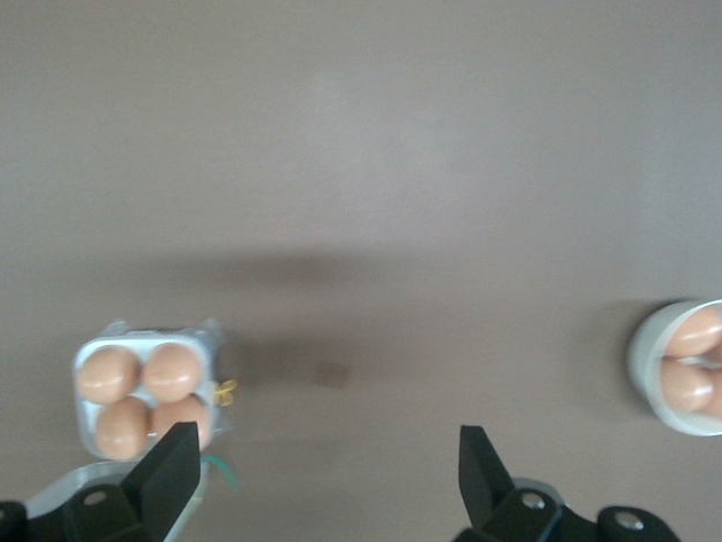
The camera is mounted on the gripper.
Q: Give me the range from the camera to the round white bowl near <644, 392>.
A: 39.0 cm
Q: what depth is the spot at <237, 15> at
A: 34.9 cm
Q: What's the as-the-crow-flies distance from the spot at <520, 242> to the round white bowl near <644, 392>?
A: 17.5 cm
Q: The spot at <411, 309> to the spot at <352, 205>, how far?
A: 10.4 cm
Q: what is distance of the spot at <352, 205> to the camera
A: 37.5 cm
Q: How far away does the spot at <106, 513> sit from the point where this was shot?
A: 10.0 cm
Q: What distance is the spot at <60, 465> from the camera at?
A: 39.3 cm
